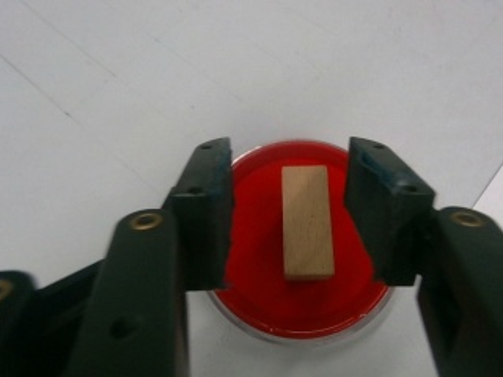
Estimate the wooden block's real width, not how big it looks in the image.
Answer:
0.014 metres
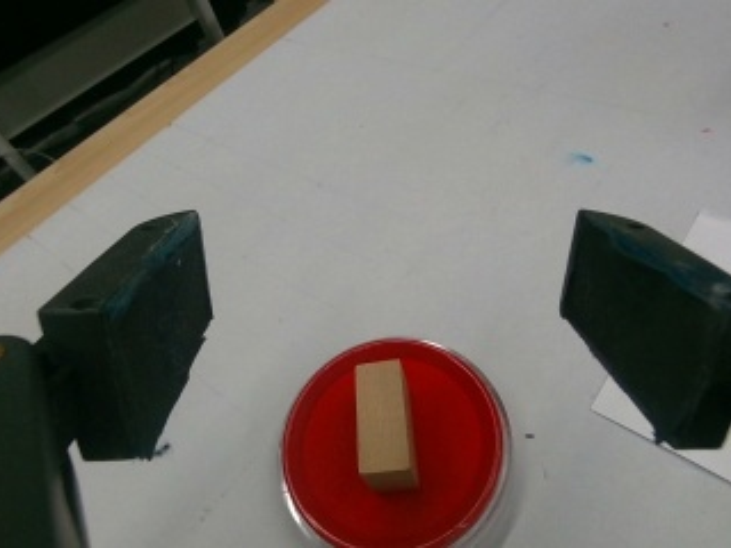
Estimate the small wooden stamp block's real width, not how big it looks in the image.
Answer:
0.016 metres
